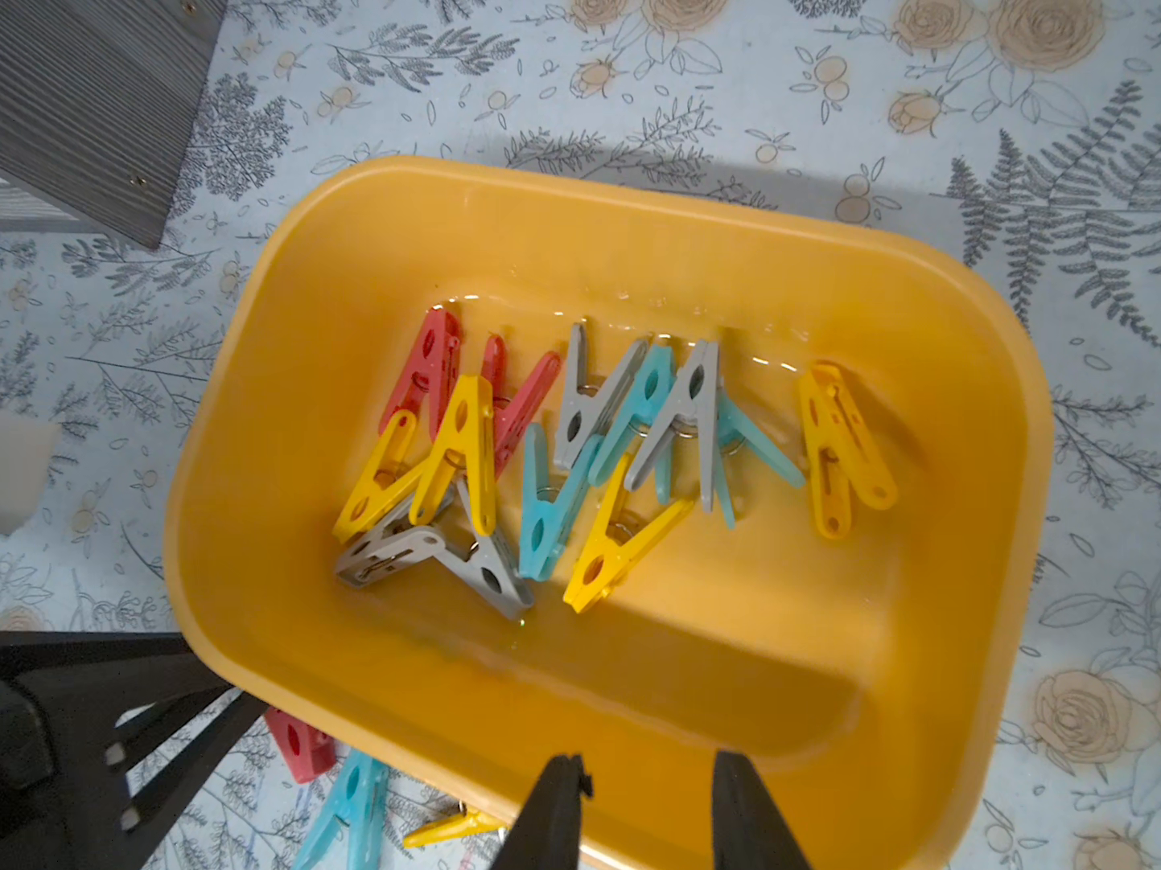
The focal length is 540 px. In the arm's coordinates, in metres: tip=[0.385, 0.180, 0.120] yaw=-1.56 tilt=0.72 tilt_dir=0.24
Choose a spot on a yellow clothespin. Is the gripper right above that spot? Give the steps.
Yellow clothespin: pixel (849, 467)
Spot straight below the gripper: (704, 699)
Gap right in the image ≈ 0.051 m
Gap up in the image ≈ 0.072 m
Image right, in the arm's axes = (cos(yaw), sin(yaw)) = (cos(-1.56), sin(-1.56)) = (0.011, -1.000)
Image up, in the arm's axes = (-sin(yaw), cos(yaw)) = (1.000, 0.011)
Move = gap right * image right + gap up * image up = 0.051 * (0.011, -1.000) + 0.072 * (1.000, 0.011) = (0.073, -0.050) m
New position = tip + move = (0.385, 0.180) + (0.073, -0.050) = (0.458, 0.130) m
Length of the move = sqrt(0.073^2 + (-0.050)^2) = 0.088 m
Lined up (within 0.02 m)? 0.088 >= 0.02, so no
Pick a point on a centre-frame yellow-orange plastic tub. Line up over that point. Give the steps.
Centre-frame yellow-orange plastic tub: pixel (827, 658)
Spot straight below the gripper: (704, 699)
Gap right in the image ≈ 0.043 m
Gap up in the image ≈ 0.015 m
Image right, in the arm's axes = (cos(yaw), sin(yaw)) = (cos(-1.56), sin(-1.56)) = (0.011, -1.000)
Image up, in the arm's axes = (-sin(yaw), cos(yaw)) = (1.000, 0.011)
Move = gap right * image right + gap up * image up = 0.043 * (0.011, -1.000) + 0.015 * (1.000, 0.011) = (0.015, -0.043) m
New position = tip + move = (0.385, 0.180) + (0.015, -0.043) = (0.400, 0.137) m
Length of the move = sqrt(0.015^2 + (-0.043)^2) = 0.046 m
Lined up already (within 0.02 m)? 0.046 >= 0.02, so no
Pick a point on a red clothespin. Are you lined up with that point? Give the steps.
Red clothespin: pixel (430, 370)
Spot straight below the gripper: (704, 699)
Gap right in the image ≈ -0.111 m
Gap up in the image ≈ 0.119 m
Image right, in the arm's axes = (cos(yaw), sin(yaw)) = (cos(-1.56), sin(-1.56)) = (0.011, -1.000)
Image up, in the arm's axes = (-sin(yaw), cos(yaw)) = (1.000, 0.011)
Move = gap right * image right + gap up * image up = -0.111 * (0.011, -1.000) + 0.119 * (1.000, 0.011) = (0.118, 0.112) m
New position = tip + move = (0.385, 0.180) + (0.118, 0.112) = (0.503, 0.292) m
Length of the move = sqrt(0.118^2 + 0.112^2) = 0.163 m
Lined up (within 0.02 m)? 0.163 >= 0.02, so no
